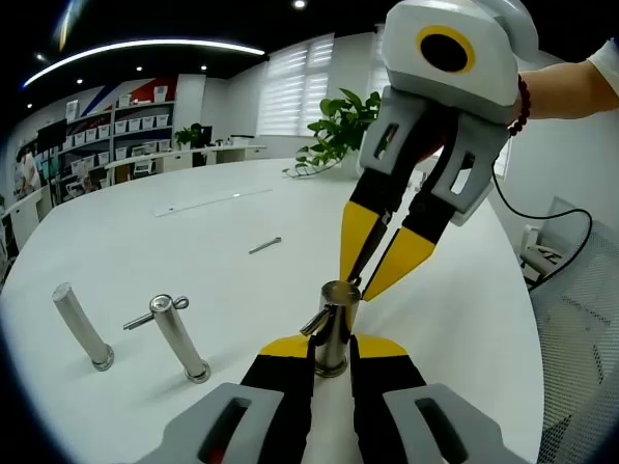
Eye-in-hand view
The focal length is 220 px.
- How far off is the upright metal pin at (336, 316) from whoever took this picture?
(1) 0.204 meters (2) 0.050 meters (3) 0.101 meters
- 3
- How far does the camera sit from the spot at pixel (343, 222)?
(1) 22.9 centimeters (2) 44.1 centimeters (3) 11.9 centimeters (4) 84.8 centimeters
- 3
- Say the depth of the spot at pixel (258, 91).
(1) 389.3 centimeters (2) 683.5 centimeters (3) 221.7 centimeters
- 1
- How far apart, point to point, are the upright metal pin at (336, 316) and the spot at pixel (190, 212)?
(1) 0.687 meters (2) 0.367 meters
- 2
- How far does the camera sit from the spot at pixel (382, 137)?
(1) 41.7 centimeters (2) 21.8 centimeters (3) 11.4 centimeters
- 3
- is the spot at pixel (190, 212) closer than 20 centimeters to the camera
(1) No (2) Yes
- 1
